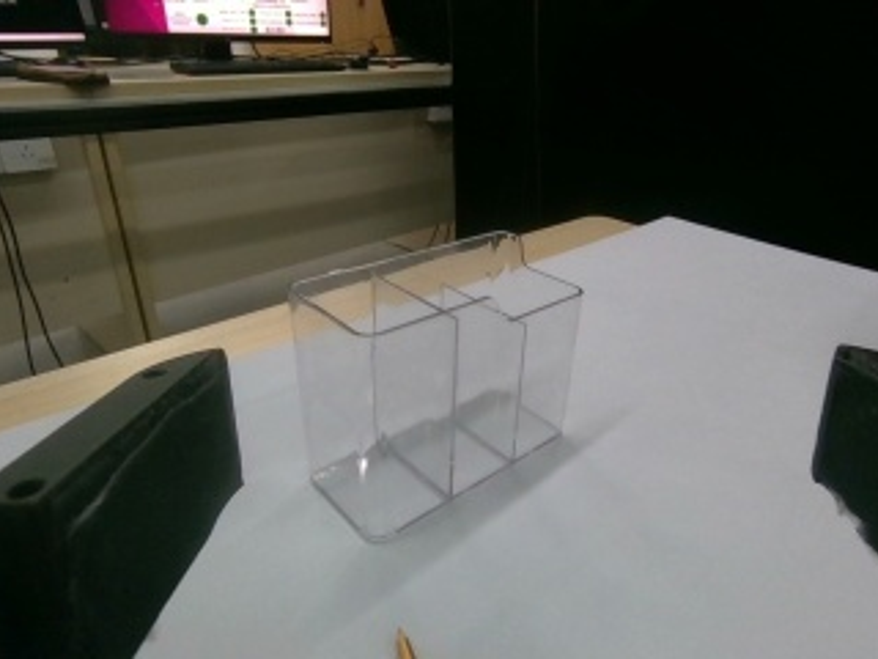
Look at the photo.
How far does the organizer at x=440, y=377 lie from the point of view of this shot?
roughly 23.6 centimeters
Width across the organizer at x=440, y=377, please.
roughly 13.1 centimeters
